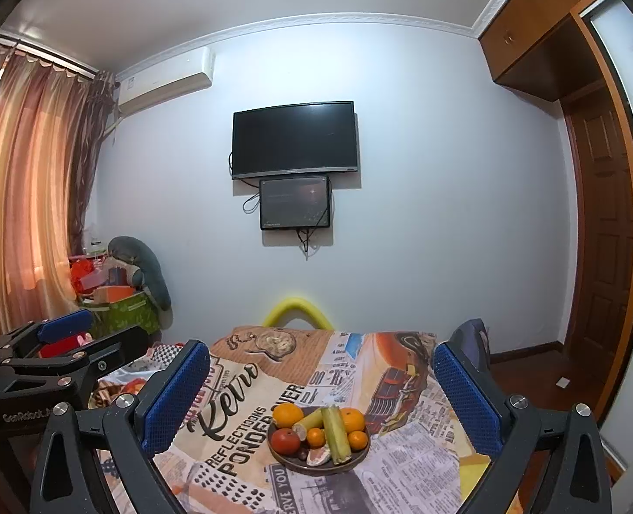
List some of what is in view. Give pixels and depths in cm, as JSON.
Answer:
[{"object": "large orange", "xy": [287, 415], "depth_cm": 44.4}, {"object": "red tomato-like fruit", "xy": [286, 440], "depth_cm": 37.0}]

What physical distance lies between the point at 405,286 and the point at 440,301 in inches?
9.97

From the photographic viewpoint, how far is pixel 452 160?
1.43 metres

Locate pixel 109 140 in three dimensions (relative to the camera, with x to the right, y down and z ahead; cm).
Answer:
(-174.6, -100.9, 161.1)

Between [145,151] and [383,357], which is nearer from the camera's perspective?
[383,357]

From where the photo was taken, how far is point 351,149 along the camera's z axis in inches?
55.44

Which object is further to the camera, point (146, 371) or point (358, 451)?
point (146, 371)

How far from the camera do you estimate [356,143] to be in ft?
4.61

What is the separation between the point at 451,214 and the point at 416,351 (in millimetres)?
1055

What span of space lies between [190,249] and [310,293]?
0.84 m

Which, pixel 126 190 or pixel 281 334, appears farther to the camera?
pixel 126 190

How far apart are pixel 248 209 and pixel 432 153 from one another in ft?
3.83

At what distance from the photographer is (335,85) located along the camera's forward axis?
4.725ft

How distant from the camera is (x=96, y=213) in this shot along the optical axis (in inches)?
65.80

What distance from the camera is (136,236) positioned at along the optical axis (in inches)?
64.98

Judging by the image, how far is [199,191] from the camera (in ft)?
5.20

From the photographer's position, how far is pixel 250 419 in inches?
19.17

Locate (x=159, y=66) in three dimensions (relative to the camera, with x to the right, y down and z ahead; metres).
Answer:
(-1.162, -1.429, 1.354)
